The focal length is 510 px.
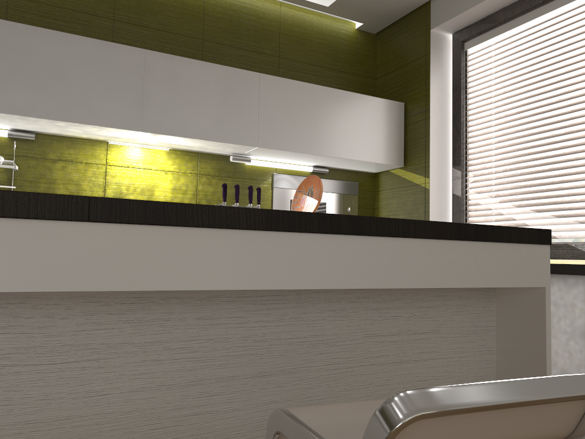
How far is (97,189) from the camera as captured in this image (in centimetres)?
277

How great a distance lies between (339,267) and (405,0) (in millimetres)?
2516

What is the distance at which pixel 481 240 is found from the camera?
5.14 ft

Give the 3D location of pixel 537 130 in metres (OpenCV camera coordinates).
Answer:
(5.25, -1.91, 10.84)

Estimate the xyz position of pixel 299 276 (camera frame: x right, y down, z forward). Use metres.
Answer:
(0.02, 0.14, 1.27)

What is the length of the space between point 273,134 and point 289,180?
0.46 metres

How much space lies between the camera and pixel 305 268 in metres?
1.28

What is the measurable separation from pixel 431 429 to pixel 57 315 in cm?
91

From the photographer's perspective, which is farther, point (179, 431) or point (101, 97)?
point (101, 97)

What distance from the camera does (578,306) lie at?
2271mm

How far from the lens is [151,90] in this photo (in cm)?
260

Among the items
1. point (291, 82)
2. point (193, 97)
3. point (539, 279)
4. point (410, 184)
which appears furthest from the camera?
point (410, 184)

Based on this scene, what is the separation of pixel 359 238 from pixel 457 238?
1.17 ft

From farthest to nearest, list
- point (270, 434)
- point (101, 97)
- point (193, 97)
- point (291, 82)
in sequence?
point (291, 82)
point (193, 97)
point (101, 97)
point (270, 434)

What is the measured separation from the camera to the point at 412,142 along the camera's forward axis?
3320 mm

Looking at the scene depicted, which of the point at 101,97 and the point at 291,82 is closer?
the point at 101,97

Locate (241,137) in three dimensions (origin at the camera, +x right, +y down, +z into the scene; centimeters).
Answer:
(-29, -46, 282)

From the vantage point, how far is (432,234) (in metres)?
1.47

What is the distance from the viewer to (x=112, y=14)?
2857mm

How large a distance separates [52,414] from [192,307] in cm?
40

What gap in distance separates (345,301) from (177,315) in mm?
525

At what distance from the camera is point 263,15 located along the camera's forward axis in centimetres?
330

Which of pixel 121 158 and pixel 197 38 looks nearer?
pixel 121 158
